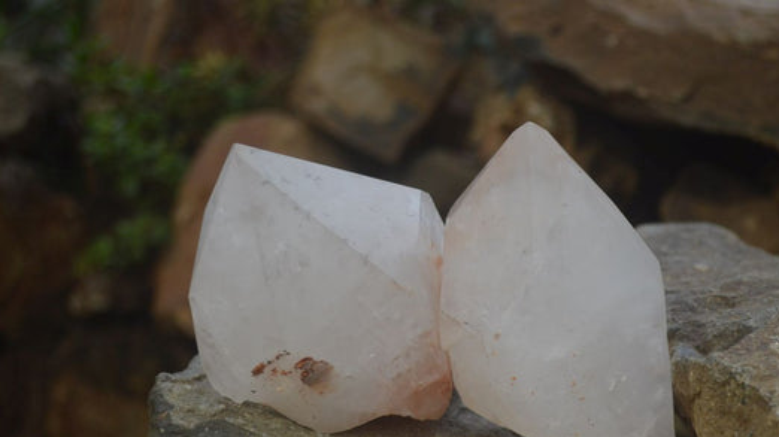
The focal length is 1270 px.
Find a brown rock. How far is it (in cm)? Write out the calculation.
Location: (202, 188)
Edge pixels: (154, 313), (284, 114)
Size in the image = √((284 - 154)² + (313 - 114)²) = 238 px
True size ≈ 10.9 cm
Distance from the camera = focal length × true size / size in the image = 1270 × 10.9 / 238 = 58.2 cm
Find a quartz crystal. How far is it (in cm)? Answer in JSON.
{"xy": [563, 321], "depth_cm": 33.5}
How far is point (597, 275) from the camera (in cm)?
33.7
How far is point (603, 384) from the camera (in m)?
0.335
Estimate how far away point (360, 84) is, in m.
0.577
